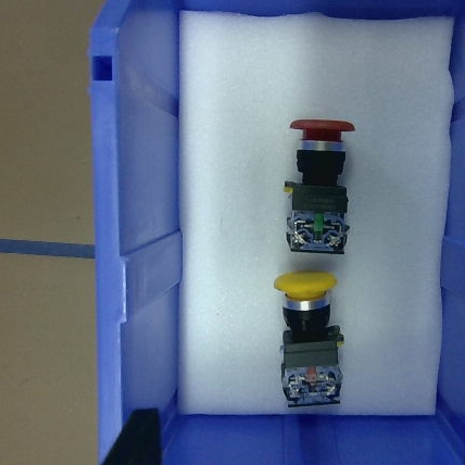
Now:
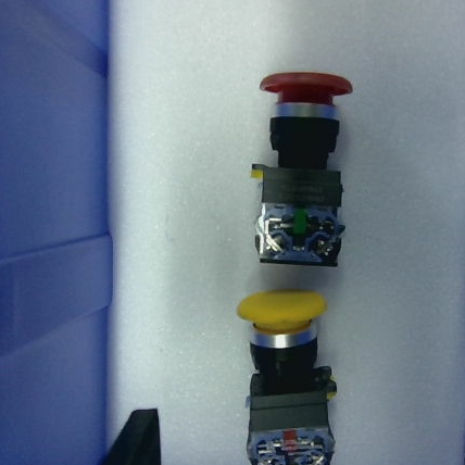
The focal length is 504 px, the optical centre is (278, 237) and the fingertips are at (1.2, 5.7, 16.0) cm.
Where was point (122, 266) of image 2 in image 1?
[189, 253]
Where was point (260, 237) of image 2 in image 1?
[290, 233]
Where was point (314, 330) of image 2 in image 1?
[328, 299]
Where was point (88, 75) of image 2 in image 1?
[168, 118]
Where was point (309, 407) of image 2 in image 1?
[325, 351]
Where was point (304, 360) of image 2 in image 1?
[321, 319]
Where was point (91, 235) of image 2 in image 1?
[172, 231]
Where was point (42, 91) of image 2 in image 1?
[149, 137]
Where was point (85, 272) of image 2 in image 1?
[169, 258]
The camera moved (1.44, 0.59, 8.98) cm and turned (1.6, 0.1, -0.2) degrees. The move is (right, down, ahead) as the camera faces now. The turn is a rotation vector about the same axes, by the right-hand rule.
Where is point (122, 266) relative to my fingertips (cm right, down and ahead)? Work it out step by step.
Same point in image 1: (189, 253)
Lens distortion: small
Without the rotation = (189, 253) rotated by (-1.6, -0.1, 0.2) degrees = (188, 267)
Parallax in x = 188 - 122 = 66 px
Pixels from centre = 188 - 278 = -90 px
Depth = (focal length * move right - pixels from centre * move ahead) / parallax = (504 * 1.44 - (-90) * 8.98) / 66 = (725.76 - (-808.2)) / 66 = 1533.96 / 66 = 23.2 cm
Right of the camera = (x - centre x) * depth / focal length = (122 - 278) * 23.2 / 504 = -7.2 cm
Down from the camera = (y - centre y) * depth / focal length = (266 - 237) * 23.2 / 504 = 1.3 cm
From the fingertips = (right, down, depth) - fingertips = (-7.2, 1.3, 23.2) - (1.2, 5.7, 16.0) = (-8.4, -4.4, 7.2) cm
Is that point where the fingertips would close? no
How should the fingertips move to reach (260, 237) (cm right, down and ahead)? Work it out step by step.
Same point in image 1: (290, 233)
Lens distortion: small
Without the rotation = (290, 233) rotated by (-1.6, -0.1, 0.2) degrees = (289, 247)
Parallax in x = 289 - 260 = 29 px
Pixels from centre = 289 - 278 = 11 px
Depth = (focal length * move right - pixels from centre * move ahead) / parallax = (504 * 1.44 - 11 * 8.98) / 29 = (725.76 - 98.78) / 29 = 626.98 / 29 = 21.6 cm
Right of the camera = (x - centre x) * depth / focal length = (260 - 278) * 21.6 / 504 = -0.8 cm
Down from the camera = (y - centre y) * depth / focal length = (237 - 237) * 21.6 / 504 = 0.0 cm
From the fingertips = (right, down, depth) - fingertips = (-0.8, 0.0, 21.6) - (1.2, 5.7, 16.0) = (-2.0, -5.7, 5.6) cm
Is that point where the fingertips would close? no
